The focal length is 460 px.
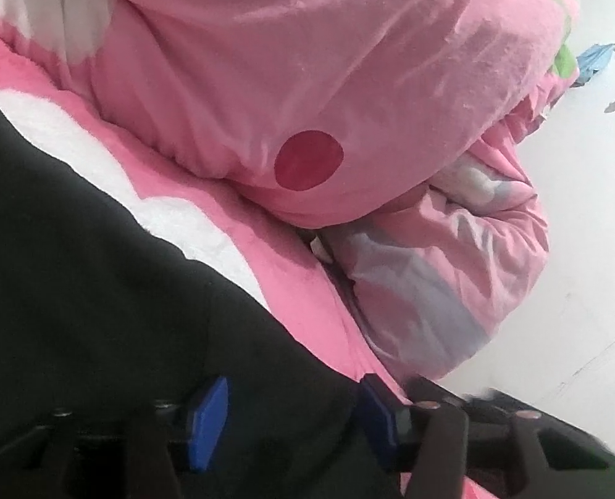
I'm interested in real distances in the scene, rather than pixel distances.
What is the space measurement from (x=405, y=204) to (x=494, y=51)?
0.531ft

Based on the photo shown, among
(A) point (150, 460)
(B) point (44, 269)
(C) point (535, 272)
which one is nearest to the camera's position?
(A) point (150, 460)

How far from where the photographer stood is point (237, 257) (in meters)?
0.262

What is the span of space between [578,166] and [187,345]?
55.11 inches

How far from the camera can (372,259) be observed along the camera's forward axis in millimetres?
399

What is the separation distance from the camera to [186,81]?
229 mm

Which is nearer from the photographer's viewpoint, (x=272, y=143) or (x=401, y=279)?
(x=272, y=143)

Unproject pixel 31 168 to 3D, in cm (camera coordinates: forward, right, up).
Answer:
(12.2, -8.3, 2.6)

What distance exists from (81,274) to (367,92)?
0.658 feet

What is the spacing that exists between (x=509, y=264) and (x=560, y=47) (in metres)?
0.205

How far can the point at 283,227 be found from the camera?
388 millimetres

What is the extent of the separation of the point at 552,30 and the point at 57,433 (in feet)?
1.258

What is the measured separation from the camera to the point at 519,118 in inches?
13.91

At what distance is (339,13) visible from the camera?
0.214 metres

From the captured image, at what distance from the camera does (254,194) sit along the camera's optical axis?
322mm

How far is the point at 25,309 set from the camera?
3.77 inches

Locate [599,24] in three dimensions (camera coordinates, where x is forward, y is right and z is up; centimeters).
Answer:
(135.2, 111.8, 87.2)

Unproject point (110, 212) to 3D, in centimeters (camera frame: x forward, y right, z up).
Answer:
(14.3, -6.5, 1.3)

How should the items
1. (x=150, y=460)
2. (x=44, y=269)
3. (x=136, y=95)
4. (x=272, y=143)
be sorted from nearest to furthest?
(x=150, y=460) → (x=44, y=269) → (x=136, y=95) → (x=272, y=143)

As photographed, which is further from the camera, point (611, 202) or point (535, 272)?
point (611, 202)

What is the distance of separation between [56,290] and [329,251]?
33.7cm

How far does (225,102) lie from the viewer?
24.3 centimetres

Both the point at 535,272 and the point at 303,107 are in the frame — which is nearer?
the point at 303,107
